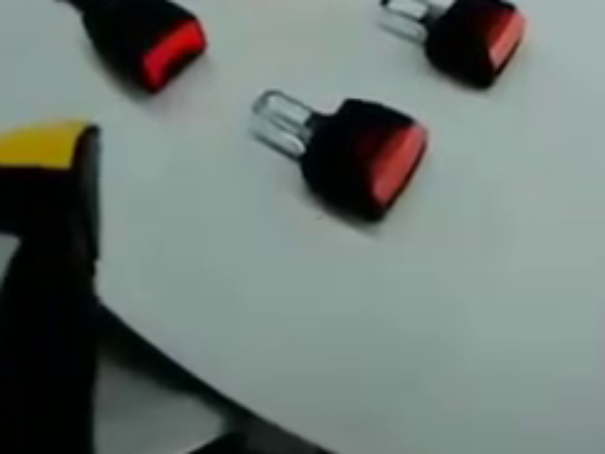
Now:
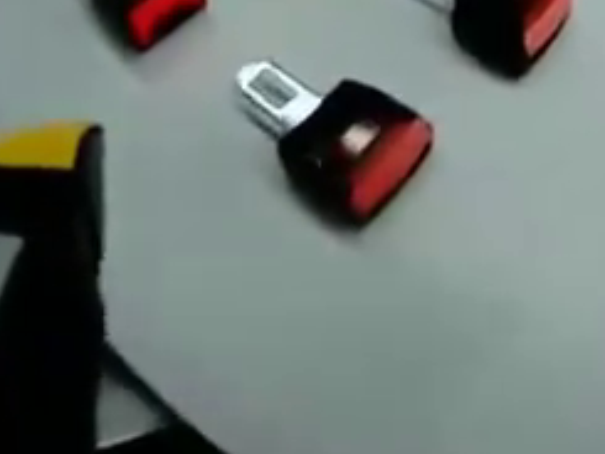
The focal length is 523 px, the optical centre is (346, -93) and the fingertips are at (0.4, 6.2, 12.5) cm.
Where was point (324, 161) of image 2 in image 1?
[340, 170]
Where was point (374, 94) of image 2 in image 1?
[376, 109]
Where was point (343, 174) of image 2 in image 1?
[359, 179]
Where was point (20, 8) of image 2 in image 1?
[22, 60]
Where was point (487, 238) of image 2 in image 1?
[484, 221]
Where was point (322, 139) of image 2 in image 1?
[335, 151]
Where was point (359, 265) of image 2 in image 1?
[379, 256]
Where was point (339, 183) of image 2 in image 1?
[356, 188]
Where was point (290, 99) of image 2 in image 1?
[300, 123]
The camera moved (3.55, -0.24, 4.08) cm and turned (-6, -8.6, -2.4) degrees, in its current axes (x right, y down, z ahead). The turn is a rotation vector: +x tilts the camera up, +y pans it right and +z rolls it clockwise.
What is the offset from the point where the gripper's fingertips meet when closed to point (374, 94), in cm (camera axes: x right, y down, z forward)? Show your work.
In image 1: (376, 109)
Lens distortion: small
Corrected for the turn = (376, 109) rotated by (6, 8.6, 2.4) degrees = (446, 54)
Parallax in x = 446 - 374 = 72 px
Pixels from centre = 446 - 346 = 100 px
Depth = (focal length * move right - pixels from centre * move ahead) / parallax = (523 * 3.55 - 100 * 4.08) / 72 = (1856.65 - 408) / 72 = 1448.65 / 72 = 20.1 cm
Right of the camera ~ 1.1 cm
Down from the camera ~ 7.6 cm
Offset = (right, down, depth) - fingertips = (1.1, 7.6, 20.1) - (0.4, 6.2, 12.5) = (0.7, 1.4, 7.6) cm
If I closed now, would that point be between the fingertips? no
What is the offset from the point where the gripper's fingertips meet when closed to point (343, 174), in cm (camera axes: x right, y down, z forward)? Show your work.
In image 1: (359, 179)
Lens distortion: noticeable, but triangulation still works here
Corrected for the turn = (359, 179) rotated by (6, 8.6, 2.4) degrees = (426, 118)
Parallax in x = 426 - 343 = 83 px
Pixels from centre = 426 - 346 = 80 px
Depth = (focal length * move right - pixels from centre * move ahead) / parallax = (523 * 3.55 - 80 * 4.08) / 83 = (1856.65 - 326.4) / 83 = 1530.25 / 83 = 18.4 cm
Right of the camera ~ -0.1 cm
Down from the camera ~ 10.4 cm
Offset = (right, down, depth) - fingertips = (-0.1, 10.4, 18.4) - (0.4, 6.2, 12.5) = (-0.5, 4.2, 5.9) cm
If I closed now, would that point be between the fingertips? no
